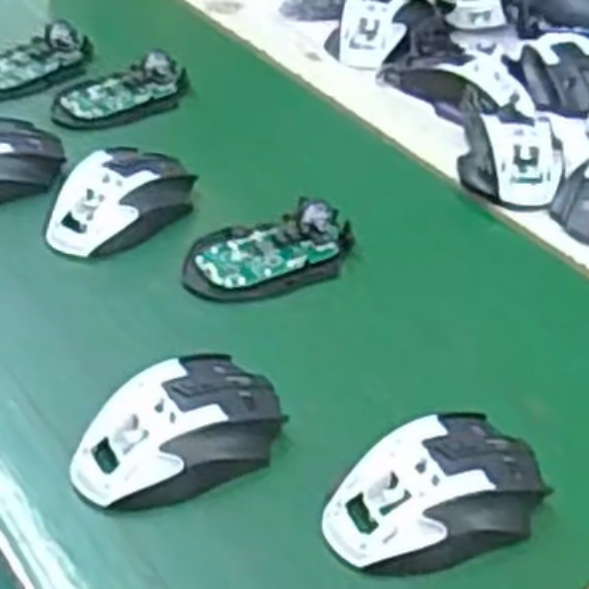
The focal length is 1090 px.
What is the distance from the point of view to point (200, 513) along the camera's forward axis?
564mm

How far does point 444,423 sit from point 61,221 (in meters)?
0.31

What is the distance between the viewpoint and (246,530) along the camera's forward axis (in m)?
0.56

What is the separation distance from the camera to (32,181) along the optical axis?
776mm

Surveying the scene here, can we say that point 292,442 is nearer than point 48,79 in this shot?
Yes

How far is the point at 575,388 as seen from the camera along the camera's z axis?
62.7 cm

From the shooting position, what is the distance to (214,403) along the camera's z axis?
22.70 inches

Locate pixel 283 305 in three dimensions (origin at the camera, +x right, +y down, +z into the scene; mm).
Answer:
(-7, 7, 694)

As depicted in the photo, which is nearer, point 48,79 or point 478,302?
point 478,302

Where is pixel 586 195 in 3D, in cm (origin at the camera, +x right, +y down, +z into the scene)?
(19.9, -6.8, 74.5)

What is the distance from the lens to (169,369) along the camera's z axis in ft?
1.93

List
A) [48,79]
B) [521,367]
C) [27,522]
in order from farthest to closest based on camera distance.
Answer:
[48,79], [521,367], [27,522]

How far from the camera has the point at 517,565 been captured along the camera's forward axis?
0.53m

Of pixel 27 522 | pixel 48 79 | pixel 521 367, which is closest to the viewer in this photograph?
pixel 27 522

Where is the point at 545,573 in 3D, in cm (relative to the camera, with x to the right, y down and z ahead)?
(11.9, 13.3, 52.6)

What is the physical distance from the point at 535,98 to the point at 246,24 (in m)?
0.28

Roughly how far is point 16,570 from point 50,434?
0.09 meters

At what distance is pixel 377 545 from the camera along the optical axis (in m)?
0.53

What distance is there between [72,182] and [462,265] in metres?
0.27

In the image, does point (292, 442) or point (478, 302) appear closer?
point (292, 442)

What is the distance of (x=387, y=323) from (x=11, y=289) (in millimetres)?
243

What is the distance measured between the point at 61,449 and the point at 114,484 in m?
0.05

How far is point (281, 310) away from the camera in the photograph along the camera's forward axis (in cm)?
69.0
